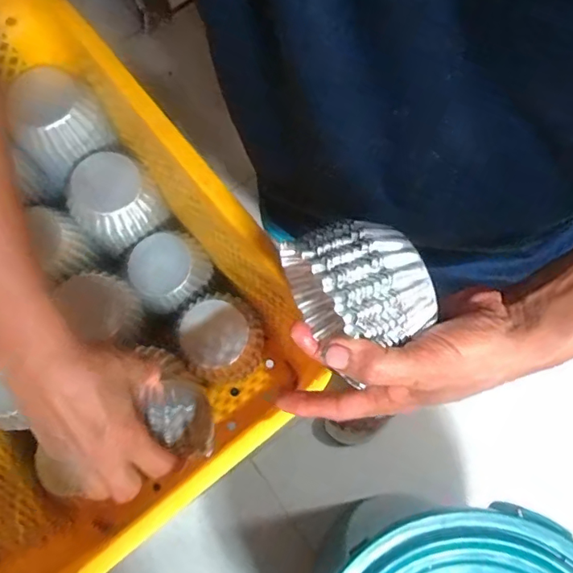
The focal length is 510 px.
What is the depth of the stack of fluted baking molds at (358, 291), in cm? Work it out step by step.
Endpoints: (289, 283), (433, 284)
Actual span ≈ 9.4 cm
Span in the image = sqrt((433 - 289)^2 + (284 - 283)^2) = 144 px
Depth = focal length * actual span / span in the image = 510 * 9.4 / 144 = 33.3 cm
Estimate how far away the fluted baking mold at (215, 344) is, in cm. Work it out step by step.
Endpoints: (220, 293), (220, 385)
Actual span ≈ 10.5 cm
Span in the image = 385 - 293 = 92 px
Depth = focal length * actual span / span in the image = 510 * 10.5 / 92 = 58.2 cm
